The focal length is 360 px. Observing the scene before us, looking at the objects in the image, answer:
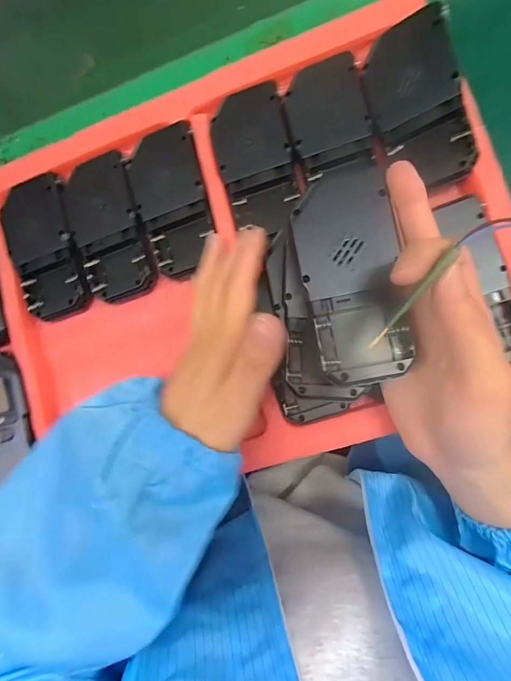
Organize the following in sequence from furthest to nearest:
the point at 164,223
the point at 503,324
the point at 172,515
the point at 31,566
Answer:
the point at 164,223 > the point at 503,324 > the point at 31,566 > the point at 172,515

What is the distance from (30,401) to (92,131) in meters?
0.227

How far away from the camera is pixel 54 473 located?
0.236 meters

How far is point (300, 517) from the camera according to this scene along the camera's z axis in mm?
327

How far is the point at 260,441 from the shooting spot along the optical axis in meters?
0.263

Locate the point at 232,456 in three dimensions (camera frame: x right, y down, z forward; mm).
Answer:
(-13, 66, 204)

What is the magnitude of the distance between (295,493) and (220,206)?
0.959 ft

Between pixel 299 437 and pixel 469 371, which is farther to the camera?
pixel 299 437

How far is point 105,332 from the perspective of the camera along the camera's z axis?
11.76 inches

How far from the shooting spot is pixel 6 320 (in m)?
0.300

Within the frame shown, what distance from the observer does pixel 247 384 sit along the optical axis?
184 millimetres

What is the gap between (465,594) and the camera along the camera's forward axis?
212mm

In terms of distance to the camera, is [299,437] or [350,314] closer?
[350,314]

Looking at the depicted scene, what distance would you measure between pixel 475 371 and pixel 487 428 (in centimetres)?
3.5

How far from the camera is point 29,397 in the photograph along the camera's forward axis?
29.5 centimetres

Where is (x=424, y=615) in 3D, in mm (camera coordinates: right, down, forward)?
(100, 163, 211)

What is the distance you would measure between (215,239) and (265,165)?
0.069 m

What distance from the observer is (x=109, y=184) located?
28.8 centimetres

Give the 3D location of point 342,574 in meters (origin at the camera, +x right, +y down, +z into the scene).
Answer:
(0.063, 0.168, 0.256)

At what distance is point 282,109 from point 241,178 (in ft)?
0.196

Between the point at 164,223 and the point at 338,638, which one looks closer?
the point at 338,638

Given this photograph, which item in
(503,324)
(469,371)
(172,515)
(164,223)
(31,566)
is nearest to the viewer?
(469,371)

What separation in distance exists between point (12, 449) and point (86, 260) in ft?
0.546
